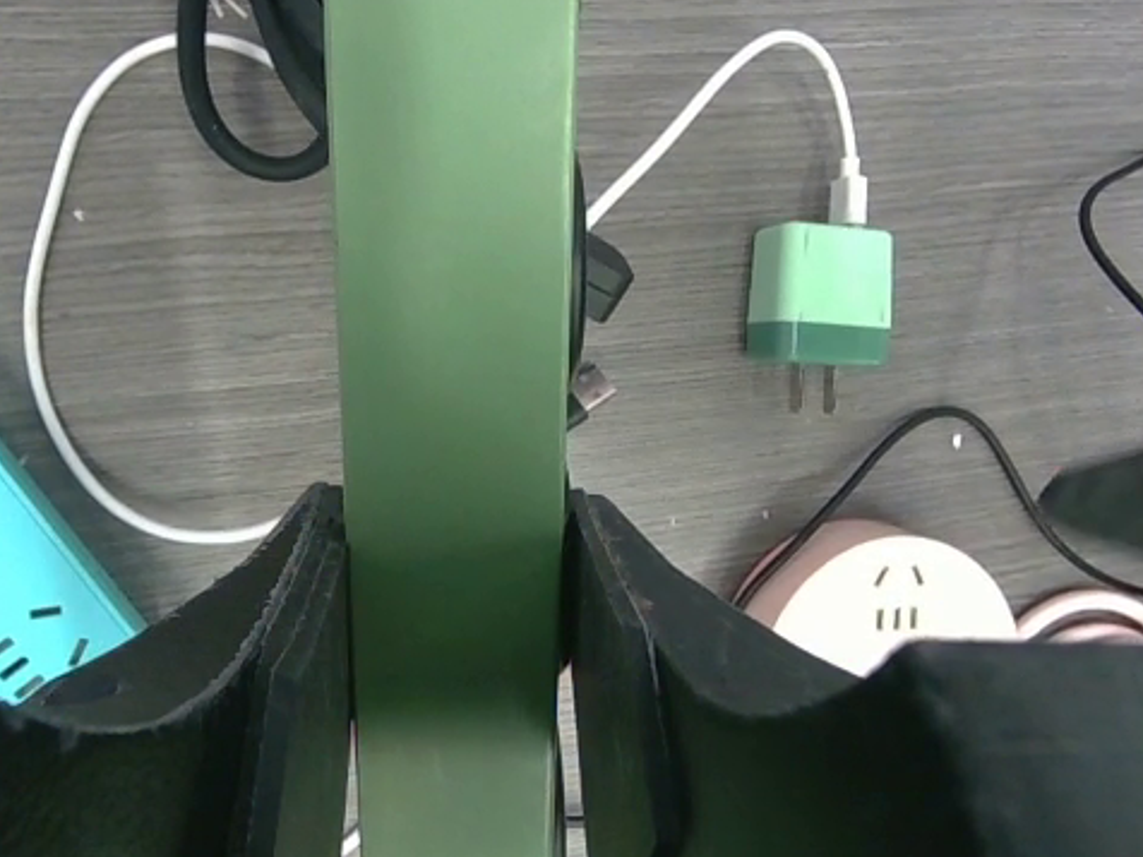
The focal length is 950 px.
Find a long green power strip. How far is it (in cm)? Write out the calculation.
Position in the image: (447, 246)
Edges: (342, 388), (565, 388)
Size in pixels = 565 − 342 = 223 px
True size ≈ 2.7 cm
Distance = focal length × true size ÷ size in pixels = 950 × 2.7 ÷ 223 = 11.5 cm
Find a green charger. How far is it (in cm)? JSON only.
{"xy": [817, 296], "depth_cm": 29.6}
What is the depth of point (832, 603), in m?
0.302
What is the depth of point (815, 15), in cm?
31.9
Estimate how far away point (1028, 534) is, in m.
0.351
